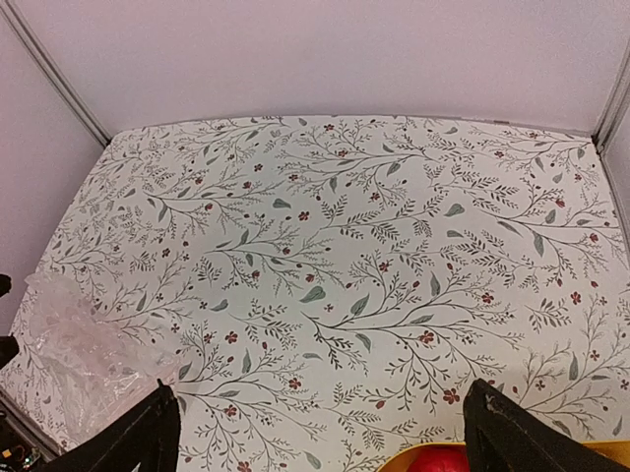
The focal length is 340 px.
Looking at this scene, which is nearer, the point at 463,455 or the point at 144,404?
the point at 144,404

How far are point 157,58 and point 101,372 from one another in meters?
0.587

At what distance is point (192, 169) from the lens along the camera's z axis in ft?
1.986

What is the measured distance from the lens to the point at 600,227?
14.59 inches

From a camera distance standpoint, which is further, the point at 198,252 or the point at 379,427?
the point at 198,252

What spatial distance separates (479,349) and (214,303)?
13.70 inches

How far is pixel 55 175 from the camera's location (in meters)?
0.660

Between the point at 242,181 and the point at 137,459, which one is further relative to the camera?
the point at 242,181

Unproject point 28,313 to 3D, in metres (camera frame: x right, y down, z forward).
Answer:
(-0.616, 0.169, 0.518)

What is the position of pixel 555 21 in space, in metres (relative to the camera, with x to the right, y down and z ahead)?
(0.356, -0.317, 0.340)

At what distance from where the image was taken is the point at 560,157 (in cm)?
44.6

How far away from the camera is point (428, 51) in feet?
1.503

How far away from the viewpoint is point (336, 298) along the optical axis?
413 mm

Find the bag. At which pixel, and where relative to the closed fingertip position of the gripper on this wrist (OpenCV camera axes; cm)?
(75, 359), offset (-40.9, 16.0, 34.5)

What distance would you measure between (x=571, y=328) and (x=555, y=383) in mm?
71

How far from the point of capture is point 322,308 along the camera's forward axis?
0.410 meters

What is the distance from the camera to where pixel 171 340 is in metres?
0.427

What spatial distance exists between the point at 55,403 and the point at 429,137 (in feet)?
2.581
